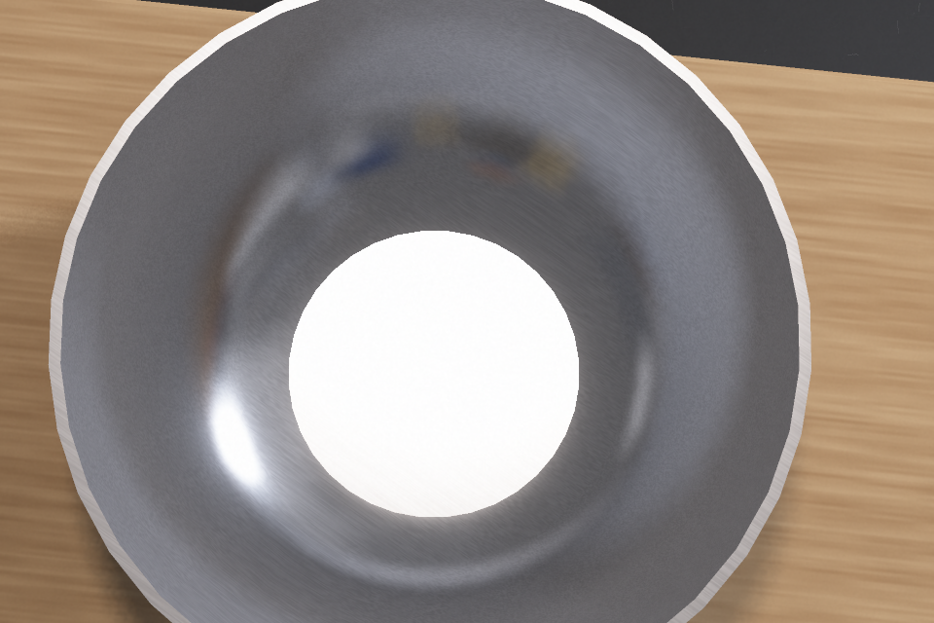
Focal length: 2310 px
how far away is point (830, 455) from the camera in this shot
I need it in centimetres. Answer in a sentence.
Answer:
I'd estimate 63.0 centimetres.
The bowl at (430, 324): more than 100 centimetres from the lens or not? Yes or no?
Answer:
no
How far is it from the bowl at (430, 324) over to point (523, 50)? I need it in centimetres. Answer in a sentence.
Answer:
The distance is about 8.0 centimetres.
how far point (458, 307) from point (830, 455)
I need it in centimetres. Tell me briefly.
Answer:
Estimated: 10.9 centimetres.
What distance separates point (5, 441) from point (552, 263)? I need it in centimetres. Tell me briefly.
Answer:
roughly 15.7 centimetres
